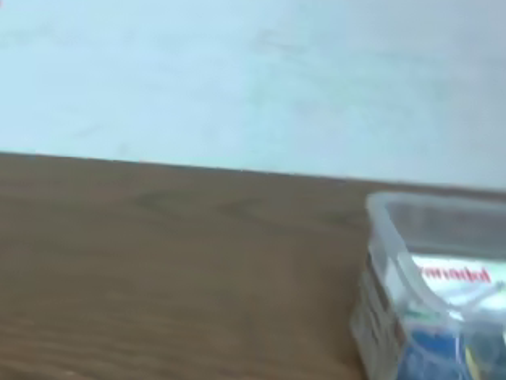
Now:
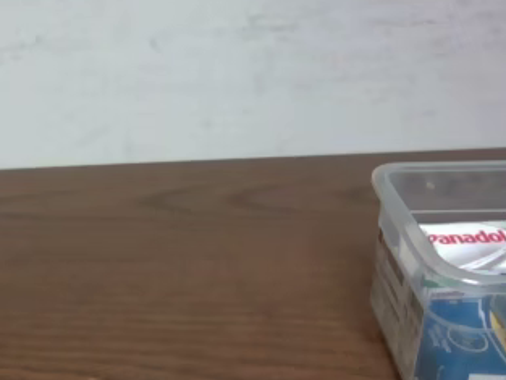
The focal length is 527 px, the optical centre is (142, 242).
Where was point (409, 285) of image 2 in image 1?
[394, 313]
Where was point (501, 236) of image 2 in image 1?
[484, 276]
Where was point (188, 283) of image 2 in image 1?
[173, 288]
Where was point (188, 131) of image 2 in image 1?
[185, 138]
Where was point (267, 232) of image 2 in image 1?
[254, 246]
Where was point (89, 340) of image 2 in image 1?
[70, 333]
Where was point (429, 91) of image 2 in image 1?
[423, 128]
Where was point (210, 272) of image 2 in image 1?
[196, 279]
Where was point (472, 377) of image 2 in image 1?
out of view
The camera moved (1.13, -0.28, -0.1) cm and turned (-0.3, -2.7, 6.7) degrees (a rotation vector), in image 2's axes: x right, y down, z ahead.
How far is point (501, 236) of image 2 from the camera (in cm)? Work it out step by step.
Match in image 1: (484, 276)
Lens distortion: too large to triangulate
Depth by eye ≈ 31.8 cm
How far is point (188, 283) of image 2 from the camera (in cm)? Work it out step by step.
Match in image 1: (173, 288)
Lens distortion: small
Without the rotation = (173, 288) rotated by (0.3, 2.7, -6.7) degrees = (203, 280)
Parallax in x = 203 - 188 = 15 px
Pixels from centre = 203 - 142 = 61 px
Depth = (focal length * move right - pixels from centre * move ahead) / parallax = (527 * 1.13 - 61 * (-0.1)) / 15 = (595.51 - (-6.1)) / 15 = 601.61 / 15 = 40.1 cm
